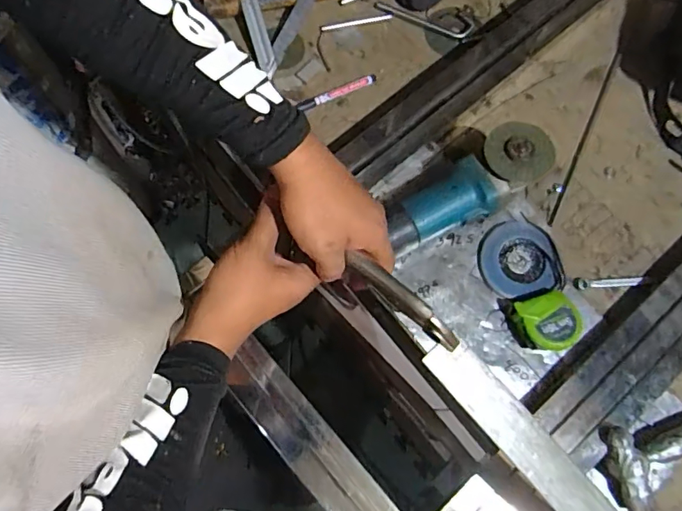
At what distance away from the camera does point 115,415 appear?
1.040 ft

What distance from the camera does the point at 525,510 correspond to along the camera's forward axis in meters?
0.619

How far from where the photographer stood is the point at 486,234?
2.095ft

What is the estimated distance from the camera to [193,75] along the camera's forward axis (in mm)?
360

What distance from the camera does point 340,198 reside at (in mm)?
403

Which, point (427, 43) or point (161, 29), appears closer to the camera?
point (161, 29)

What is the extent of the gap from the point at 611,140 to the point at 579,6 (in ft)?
0.686

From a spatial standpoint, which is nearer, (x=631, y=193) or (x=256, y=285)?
(x=256, y=285)

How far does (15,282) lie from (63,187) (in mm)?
81

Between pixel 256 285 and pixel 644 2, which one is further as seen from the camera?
pixel 644 2

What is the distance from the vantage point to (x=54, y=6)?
0.320 metres

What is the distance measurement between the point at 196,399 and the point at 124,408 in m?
0.055

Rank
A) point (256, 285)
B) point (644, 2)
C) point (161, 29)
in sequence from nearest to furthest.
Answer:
point (161, 29) → point (256, 285) → point (644, 2)

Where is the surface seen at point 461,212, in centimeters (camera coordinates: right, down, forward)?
(13.8, -5.0, 59.3)

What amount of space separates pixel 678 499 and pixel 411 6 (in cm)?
69.5

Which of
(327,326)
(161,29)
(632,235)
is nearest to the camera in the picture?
(161,29)

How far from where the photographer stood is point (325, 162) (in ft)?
1.326

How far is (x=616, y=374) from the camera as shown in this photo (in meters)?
0.563

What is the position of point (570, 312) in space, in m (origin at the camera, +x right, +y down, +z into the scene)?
(0.257, 0.065, 0.585)

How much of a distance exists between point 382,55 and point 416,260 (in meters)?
0.300

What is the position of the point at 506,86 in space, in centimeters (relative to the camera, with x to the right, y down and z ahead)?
(22.5, -23.1, 70.7)

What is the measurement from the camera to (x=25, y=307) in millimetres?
220

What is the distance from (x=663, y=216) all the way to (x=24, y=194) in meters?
0.701
